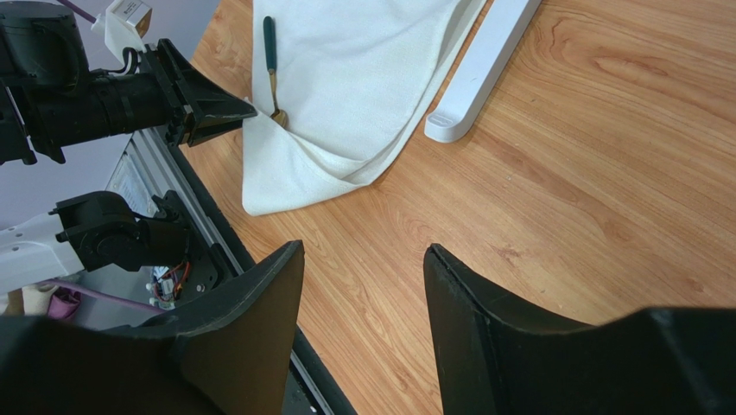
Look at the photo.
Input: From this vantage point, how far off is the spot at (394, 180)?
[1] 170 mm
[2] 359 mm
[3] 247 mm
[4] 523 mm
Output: [2] 359 mm
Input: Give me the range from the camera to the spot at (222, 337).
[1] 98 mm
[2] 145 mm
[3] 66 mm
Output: [3] 66 mm
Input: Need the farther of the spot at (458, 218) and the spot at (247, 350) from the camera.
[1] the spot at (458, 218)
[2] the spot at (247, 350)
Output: [1] the spot at (458, 218)
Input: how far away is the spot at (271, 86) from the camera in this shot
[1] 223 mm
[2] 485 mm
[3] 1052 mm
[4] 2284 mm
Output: [2] 485 mm
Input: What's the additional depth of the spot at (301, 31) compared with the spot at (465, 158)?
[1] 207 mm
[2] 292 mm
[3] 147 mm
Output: [3] 147 mm
